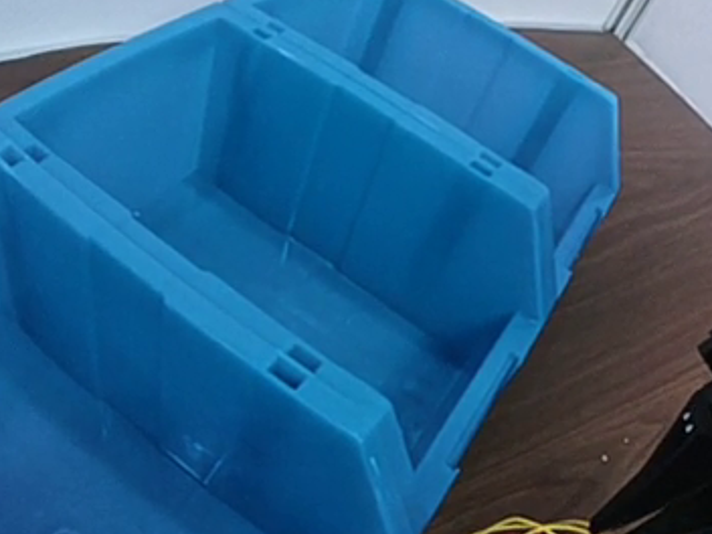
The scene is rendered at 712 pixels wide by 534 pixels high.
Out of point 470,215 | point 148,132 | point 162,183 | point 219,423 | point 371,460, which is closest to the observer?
point 371,460

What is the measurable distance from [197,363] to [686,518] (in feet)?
0.648

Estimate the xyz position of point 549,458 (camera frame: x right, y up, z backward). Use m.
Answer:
(0.103, -0.104, -0.349)

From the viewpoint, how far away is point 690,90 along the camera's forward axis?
0.765 metres

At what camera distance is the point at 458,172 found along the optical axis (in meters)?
0.314

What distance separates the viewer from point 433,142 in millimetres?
316

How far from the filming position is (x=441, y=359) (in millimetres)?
372

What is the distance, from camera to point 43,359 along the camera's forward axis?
30.5 cm

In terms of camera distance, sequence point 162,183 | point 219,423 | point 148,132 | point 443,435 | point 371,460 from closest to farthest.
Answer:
point 371,460 → point 219,423 → point 443,435 → point 148,132 → point 162,183

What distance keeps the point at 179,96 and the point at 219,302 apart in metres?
0.173

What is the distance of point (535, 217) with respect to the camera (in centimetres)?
30.5

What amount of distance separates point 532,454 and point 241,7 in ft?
0.947

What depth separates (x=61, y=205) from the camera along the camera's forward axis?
228 millimetres

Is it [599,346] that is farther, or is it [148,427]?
[599,346]

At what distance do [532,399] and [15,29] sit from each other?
461mm

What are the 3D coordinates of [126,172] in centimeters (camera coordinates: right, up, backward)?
(-12.4, 5.0, -35.1)

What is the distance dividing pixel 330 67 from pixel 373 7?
0.500 ft

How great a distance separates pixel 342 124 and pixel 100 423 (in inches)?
7.25

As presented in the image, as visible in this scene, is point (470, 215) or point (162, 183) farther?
point (162, 183)

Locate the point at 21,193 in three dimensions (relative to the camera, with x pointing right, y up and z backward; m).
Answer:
(-0.124, 0.027, -0.233)

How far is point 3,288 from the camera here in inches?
11.62

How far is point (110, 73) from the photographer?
0.296 m

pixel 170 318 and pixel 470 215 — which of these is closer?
pixel 170 318
